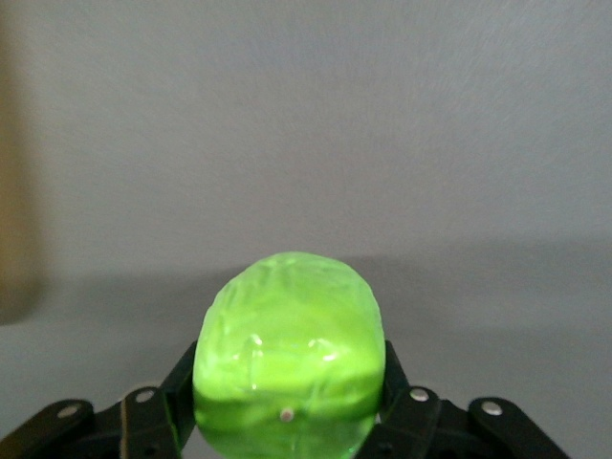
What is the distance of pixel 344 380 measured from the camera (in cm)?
11.7

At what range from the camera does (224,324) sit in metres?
0.12

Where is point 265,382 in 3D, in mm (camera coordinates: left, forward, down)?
(13, 114, 47)

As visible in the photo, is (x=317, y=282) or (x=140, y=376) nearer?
(x=317, y=282)

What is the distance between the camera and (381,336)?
136 millimetres

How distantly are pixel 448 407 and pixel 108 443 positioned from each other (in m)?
0.10

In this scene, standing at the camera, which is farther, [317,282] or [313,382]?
[317,282]

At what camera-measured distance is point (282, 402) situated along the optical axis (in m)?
0.11

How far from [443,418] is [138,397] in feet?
0.30

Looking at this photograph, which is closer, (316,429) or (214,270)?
(316,429)

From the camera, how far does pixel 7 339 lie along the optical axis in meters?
0.23

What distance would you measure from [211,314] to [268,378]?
0.109 ft

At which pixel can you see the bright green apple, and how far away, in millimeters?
[288,348], 116 millimeters

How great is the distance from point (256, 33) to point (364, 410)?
0.19 metres

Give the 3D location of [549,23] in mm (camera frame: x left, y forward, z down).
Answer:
(-129, 196, -111)

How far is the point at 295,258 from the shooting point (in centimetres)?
15.6

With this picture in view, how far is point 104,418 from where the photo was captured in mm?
111

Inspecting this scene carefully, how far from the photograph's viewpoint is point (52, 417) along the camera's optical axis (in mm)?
102
